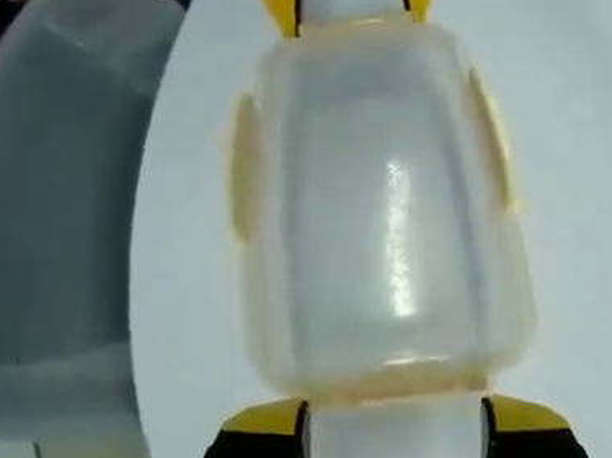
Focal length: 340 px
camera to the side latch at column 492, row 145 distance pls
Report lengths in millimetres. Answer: The depth is 196 mm.
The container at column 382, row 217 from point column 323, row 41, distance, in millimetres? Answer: approx 165 mm
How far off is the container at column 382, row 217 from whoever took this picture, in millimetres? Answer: Approximately 201 mm.
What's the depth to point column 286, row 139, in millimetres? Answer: 235 mm or so.
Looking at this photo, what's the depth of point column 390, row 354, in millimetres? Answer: 177 mm.
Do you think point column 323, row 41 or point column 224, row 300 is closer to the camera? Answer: Point column 224, row 300, it seems.
